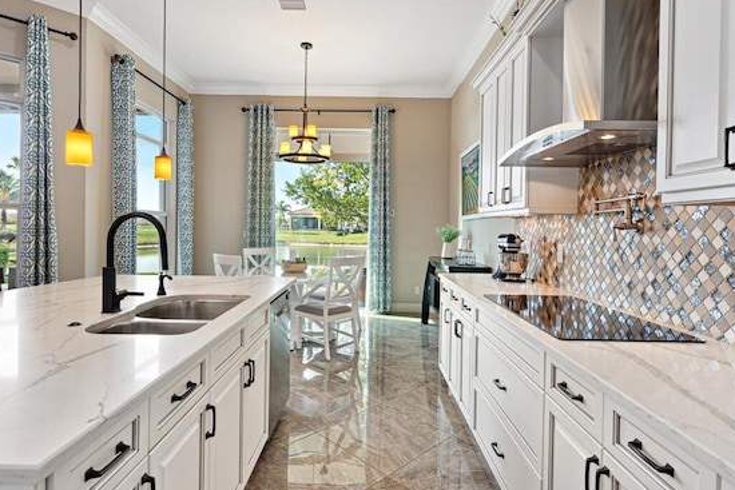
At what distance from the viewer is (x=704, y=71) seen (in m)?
1.14

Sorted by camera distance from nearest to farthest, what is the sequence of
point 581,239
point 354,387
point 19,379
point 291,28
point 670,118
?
point 19,379 < point 670,118 < point 581,239 < point 354,387 < point 291,28

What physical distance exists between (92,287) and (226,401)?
4.23 feet

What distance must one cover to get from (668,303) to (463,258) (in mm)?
3127

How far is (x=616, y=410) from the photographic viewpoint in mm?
1073

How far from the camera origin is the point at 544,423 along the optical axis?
1.49 meters

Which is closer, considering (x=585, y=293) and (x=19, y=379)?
(x=19, y=379)

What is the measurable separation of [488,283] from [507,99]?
1210 millimetres

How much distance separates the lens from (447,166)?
5977 millimetres

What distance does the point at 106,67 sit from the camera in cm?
400

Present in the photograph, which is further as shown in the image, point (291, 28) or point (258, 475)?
point (291, 28)

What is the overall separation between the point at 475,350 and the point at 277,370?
1153mm

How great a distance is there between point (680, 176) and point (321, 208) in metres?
5.27

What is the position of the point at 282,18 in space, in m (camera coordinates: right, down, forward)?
(-0.80, -2.13, 3.89)

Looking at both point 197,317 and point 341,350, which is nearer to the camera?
point 197,317

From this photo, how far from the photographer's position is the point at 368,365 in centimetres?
387

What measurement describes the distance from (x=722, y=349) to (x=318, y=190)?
5.34 m

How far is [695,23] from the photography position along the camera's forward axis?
3.86 feet

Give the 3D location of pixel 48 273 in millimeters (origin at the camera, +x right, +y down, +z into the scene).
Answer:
(-2596, 226, 3456)

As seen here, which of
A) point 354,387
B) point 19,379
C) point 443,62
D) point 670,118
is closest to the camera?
point 19,379

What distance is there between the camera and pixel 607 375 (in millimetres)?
1118

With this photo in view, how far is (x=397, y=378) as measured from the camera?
3560mm

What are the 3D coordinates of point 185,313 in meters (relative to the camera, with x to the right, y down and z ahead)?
(-0.94, 0.35, 2.20)
